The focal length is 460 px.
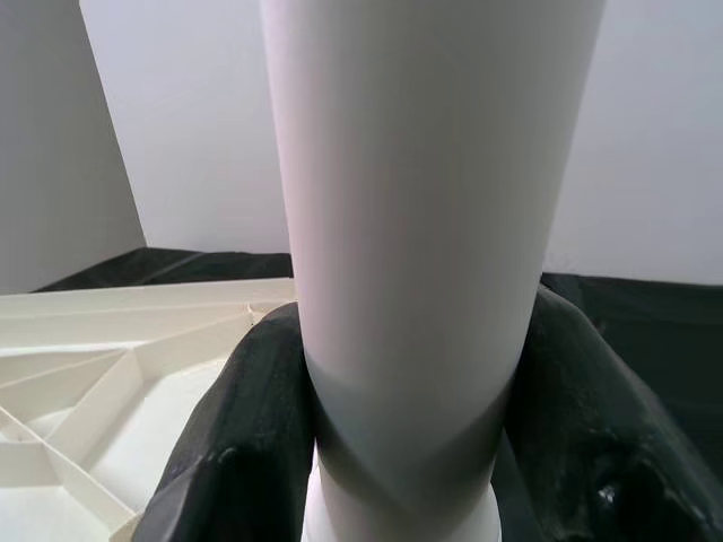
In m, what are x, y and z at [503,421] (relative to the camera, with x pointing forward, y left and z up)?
(0.075, -0.023, -0.025)

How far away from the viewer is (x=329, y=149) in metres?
0.05

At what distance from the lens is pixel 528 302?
62 mm

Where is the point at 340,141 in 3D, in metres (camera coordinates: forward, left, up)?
(0.053, 0.003, 0.014)

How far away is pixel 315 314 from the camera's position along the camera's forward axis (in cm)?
6.3

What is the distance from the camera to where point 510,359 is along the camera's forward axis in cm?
6.4

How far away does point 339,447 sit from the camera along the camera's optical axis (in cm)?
7.1

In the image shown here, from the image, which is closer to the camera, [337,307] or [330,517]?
[337,307]

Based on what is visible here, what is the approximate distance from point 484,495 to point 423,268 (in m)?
0.05

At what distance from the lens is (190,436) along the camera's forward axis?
0.06 metres

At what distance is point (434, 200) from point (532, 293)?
21mm

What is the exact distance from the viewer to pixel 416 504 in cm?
7.3

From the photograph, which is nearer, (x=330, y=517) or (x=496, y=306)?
(x=496, y=306)

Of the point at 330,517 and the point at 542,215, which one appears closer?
the point at 542,215

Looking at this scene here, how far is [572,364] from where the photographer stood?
2.43 inches

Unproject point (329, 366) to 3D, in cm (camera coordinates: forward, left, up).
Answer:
(6.4, 0.5, -1.4)

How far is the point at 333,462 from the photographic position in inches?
2.94

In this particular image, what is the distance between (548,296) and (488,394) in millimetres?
20

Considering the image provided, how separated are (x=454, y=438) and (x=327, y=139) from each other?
0.04m

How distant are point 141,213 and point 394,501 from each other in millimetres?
866
